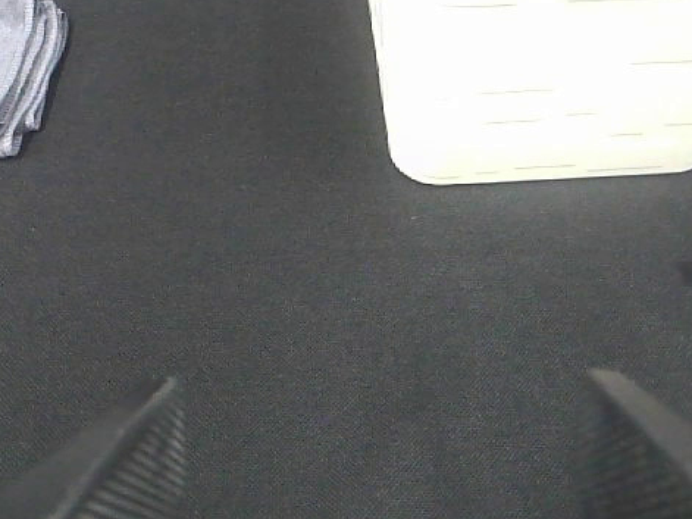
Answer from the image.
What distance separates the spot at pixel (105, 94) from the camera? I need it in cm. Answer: 53.8 cm
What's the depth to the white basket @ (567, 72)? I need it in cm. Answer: 39.5 cm
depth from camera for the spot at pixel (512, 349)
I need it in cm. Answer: 40.6 cm
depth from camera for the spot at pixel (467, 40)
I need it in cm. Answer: 37.5 cm
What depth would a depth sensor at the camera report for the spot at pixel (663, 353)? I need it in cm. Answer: 40.3 cm
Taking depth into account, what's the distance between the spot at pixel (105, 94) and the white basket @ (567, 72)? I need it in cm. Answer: 32.8 cm
